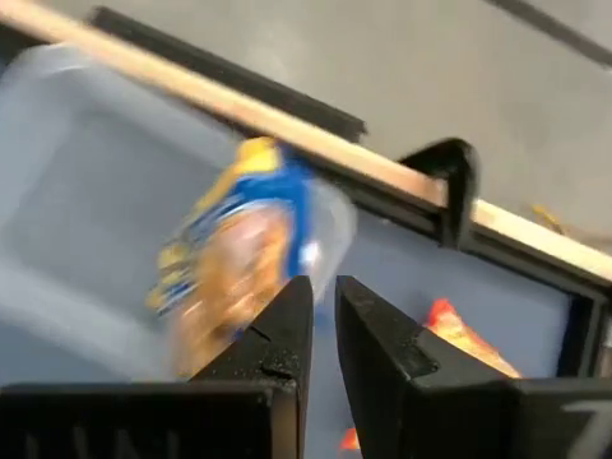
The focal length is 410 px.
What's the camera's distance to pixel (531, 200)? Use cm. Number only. 116.2
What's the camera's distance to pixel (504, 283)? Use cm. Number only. 32.6
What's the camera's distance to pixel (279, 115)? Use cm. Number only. 29.2
